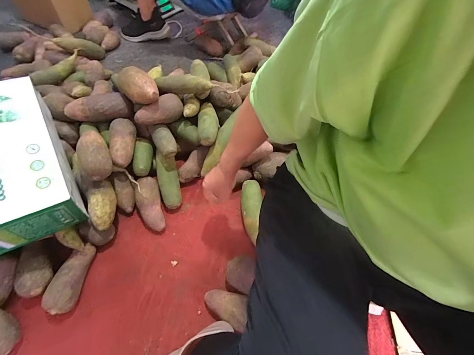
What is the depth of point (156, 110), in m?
0.665
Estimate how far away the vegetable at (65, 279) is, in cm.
59.4
